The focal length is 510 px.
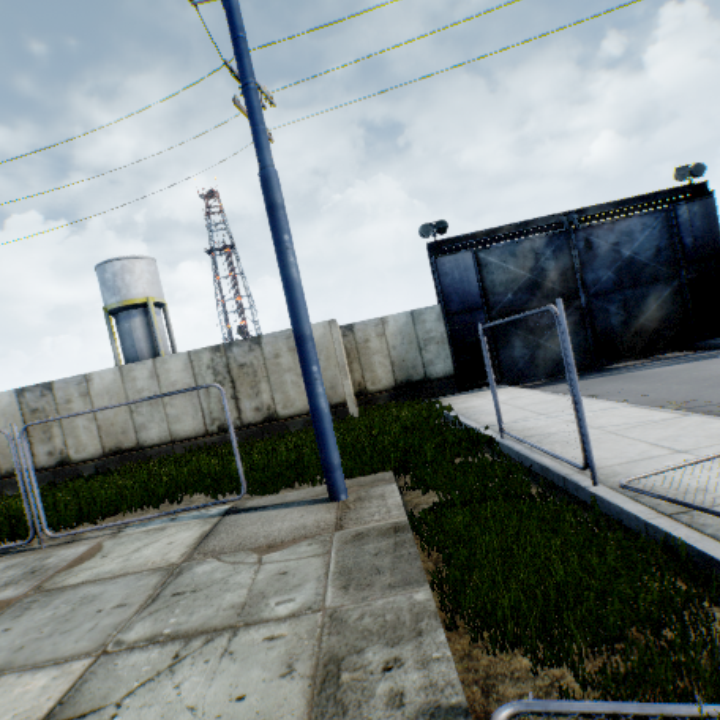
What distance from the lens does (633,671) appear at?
9.46ft

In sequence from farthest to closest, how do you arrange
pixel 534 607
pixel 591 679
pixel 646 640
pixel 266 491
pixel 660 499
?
pixel 266 491 > pixel 660 499 > pixel 534 607 > pixel 646 640 > pixel 591 679

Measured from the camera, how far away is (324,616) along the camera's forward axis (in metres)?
4.05

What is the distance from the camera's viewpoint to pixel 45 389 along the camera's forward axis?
16.9 metres

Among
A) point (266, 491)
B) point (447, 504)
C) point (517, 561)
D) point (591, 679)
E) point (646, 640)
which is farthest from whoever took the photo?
point (266, 491)

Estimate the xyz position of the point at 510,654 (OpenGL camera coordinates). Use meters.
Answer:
(1.02, -2.01, -3.38)

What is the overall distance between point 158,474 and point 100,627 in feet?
27.6

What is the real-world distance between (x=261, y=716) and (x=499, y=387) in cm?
1709

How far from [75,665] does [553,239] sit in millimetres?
20595

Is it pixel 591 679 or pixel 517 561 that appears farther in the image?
pixel 517 561

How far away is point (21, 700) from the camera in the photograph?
366cm

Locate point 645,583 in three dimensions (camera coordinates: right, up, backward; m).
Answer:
(2.10, -1.66, -3.71)

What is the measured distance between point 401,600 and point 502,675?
1050 millimetres

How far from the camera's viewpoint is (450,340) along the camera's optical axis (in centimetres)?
2030

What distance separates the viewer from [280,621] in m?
4.12

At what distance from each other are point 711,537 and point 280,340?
14176 millimetres

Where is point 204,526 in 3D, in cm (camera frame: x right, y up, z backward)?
(-244, -262, -769)

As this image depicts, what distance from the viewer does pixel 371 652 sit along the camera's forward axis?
11.2 feet

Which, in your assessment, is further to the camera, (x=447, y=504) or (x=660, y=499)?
(x=447, y=504)

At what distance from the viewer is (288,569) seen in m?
5.24

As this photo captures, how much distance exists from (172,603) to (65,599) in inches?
70.1

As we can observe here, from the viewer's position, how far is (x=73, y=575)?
6.54m

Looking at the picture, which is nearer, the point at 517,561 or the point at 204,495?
the point at 517,561
